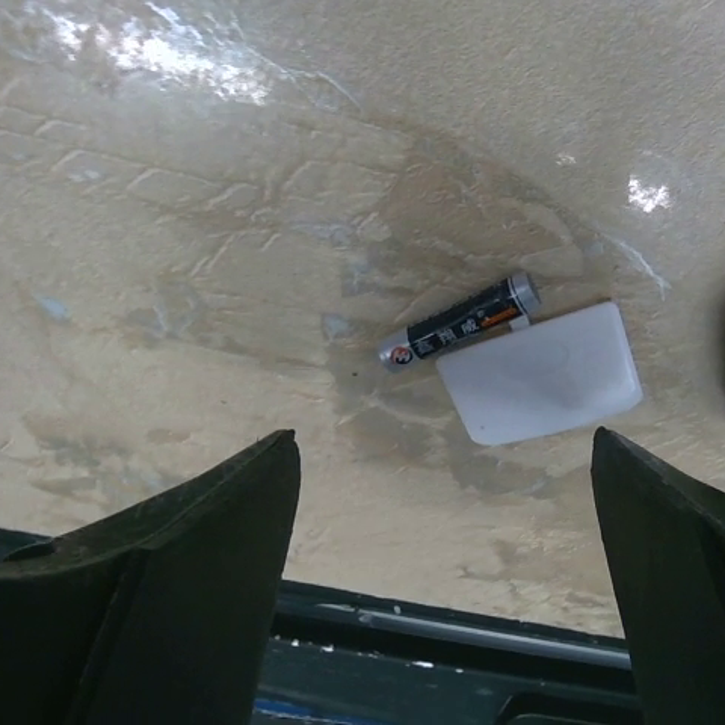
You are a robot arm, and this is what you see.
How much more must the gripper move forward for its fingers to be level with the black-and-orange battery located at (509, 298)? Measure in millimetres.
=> The gripper's remaining advance to be level with the black-and-orange battery located at (509, 298) is 21 mm.
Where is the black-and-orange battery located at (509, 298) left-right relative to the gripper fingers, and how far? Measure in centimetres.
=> The TCP must translate sideways to align with the black-and-orange battery located at (509, 298), by 1.5 cm right.
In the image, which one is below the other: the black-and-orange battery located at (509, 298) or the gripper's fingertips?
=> In the image, the gripper's fingertips are below the black-and-orange battery located at (509, 298).
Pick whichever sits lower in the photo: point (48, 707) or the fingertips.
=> In the photo, point (48, 707) appears lower than the fingertips.
